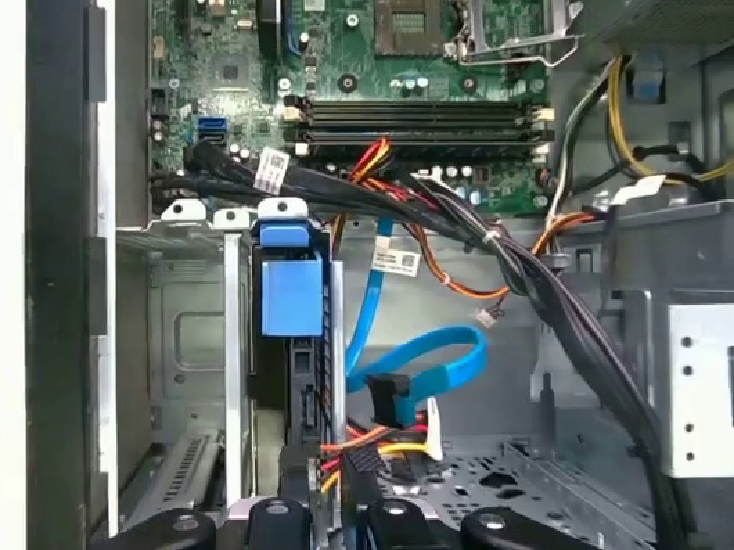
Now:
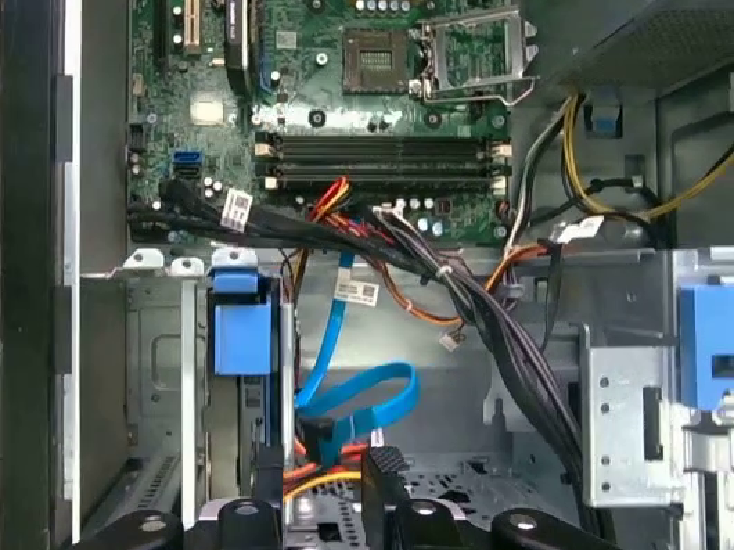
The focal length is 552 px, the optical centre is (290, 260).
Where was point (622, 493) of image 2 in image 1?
[708, 463]
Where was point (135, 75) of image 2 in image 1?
[155, 38]
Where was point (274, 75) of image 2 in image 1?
[303, 37]
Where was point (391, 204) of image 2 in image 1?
[427, 171]
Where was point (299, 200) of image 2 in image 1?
[330, 167]
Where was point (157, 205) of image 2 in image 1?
[181, 173]
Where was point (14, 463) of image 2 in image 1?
[45, 432]
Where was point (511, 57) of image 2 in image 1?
[552, 16]
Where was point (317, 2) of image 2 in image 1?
out of view
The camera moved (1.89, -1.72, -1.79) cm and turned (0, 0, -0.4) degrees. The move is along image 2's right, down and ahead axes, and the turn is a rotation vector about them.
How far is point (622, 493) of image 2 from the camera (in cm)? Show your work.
Match in image 1: (708, 463)
Lens distortion: small
Without the rotation = (708, 463) rotated by (0, 0, 0.4) degrees = (707, 466)
Parallax in x = 707 - 622 = 85 px
Pixels from centre = 707 - 290 = 417 px
Depth = (focal length * move right - pixels from centre * move ahead) / parallax = (552 * 1.89 - 417 * (-1.79)) / 85 = (1043.28 - (-746.43)) / 85 = 1789.71 / 85 = 21.1 cm
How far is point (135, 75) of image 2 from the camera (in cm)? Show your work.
Match in image 1: (155, 38)
Lens distortion: small
Without the rotation = (155, 38) rotated by (0, 0, 0.4) degrees = (157, 37)
Parallax in y = 37 - 75 = -38 px
Pixels from centre = 37 - 260 = -223 px
Depth = (focal length * move down - pixels from centre * move ahead) / parallax = (552 * (-1.72) - (-223) * (-1.79)) / (-38) = (-949.44 - 399.17) / (-38) = -1348.61 / (-38) = 35.5 cm
